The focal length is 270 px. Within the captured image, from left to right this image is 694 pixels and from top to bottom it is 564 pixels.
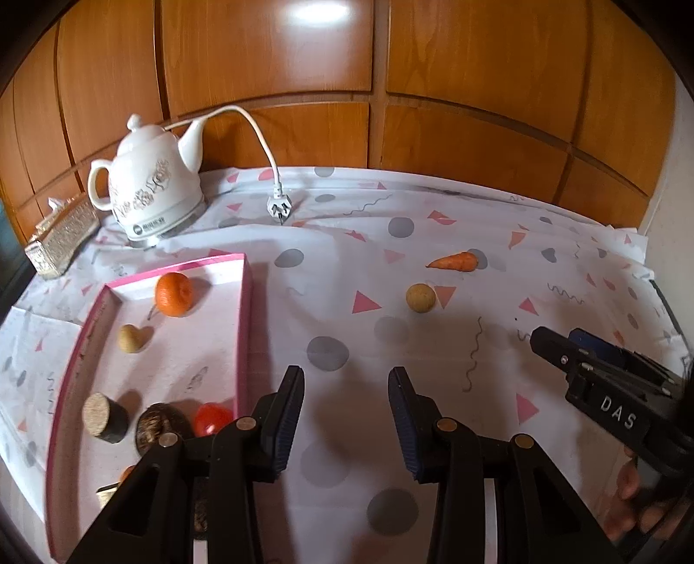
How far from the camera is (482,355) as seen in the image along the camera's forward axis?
0.656ft

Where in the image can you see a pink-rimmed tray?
(245, 330)

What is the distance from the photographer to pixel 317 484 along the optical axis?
13.0cm

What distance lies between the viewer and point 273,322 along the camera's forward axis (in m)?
0.210

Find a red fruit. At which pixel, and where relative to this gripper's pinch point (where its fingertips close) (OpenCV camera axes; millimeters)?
[212, 419], offset (-77, 34, 1)

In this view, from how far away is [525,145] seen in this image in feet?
1.068

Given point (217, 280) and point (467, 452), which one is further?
point (217, 280)

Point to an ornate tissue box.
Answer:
(61, 241)

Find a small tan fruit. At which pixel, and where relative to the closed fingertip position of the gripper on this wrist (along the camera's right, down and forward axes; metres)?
(130,337), offset (-0.185, -0.004, 0.045)

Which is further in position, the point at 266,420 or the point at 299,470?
the point at 299,470

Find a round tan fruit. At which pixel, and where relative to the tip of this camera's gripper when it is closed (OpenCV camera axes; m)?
(420, 297), offset (0.065, -0.039, 0.088)

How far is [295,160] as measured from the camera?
1.317ft

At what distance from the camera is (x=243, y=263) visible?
21.9 cm

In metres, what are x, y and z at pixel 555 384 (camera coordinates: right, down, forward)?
(0.191, 0.074, 0.176)

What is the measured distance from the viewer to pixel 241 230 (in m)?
0.285

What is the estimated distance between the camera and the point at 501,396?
0.566 ft

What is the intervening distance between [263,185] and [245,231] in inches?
5.75

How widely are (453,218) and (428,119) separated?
0.172 m

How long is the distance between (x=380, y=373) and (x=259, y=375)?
87mm

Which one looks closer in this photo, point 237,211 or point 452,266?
point 452,266

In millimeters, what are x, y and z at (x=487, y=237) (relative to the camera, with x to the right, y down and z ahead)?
(183, -83, 298)

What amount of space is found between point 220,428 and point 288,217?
0.279 metres

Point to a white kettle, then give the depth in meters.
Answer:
(150, 191), 0.262 meters
